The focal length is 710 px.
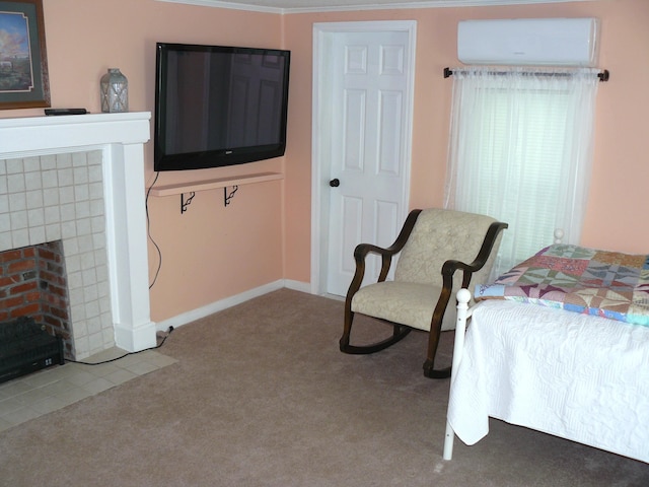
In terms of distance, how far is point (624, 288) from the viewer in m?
3.13

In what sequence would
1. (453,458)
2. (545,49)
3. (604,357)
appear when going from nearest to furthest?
(604,357)
(453,458)
(545,49)

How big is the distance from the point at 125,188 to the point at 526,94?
240 cm

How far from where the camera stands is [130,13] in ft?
13.3

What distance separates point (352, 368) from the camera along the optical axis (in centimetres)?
411

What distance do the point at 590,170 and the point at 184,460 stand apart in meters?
2.72

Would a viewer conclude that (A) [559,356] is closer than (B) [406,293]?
Yes

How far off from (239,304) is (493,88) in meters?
2.33

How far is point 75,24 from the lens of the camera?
3771 mm

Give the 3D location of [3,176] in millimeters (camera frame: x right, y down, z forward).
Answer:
(-1636, -344, 3596)

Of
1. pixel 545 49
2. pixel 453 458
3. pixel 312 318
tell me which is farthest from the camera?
pixel 312 318

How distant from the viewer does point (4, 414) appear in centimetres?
350

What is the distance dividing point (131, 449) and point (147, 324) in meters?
1.18

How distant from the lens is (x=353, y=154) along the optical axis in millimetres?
5148

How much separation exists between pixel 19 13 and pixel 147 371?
6.55 feet

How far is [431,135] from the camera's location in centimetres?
465

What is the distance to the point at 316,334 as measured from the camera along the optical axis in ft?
15.1

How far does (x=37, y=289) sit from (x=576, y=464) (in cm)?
309

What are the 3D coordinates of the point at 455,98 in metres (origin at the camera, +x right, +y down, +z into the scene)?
(0.82, -0.91, 4.43)

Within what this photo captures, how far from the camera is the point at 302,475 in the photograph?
306 centimetres

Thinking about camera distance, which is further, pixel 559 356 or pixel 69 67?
pixel 69 67

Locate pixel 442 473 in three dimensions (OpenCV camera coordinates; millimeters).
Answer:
(516, 1003, 3082)
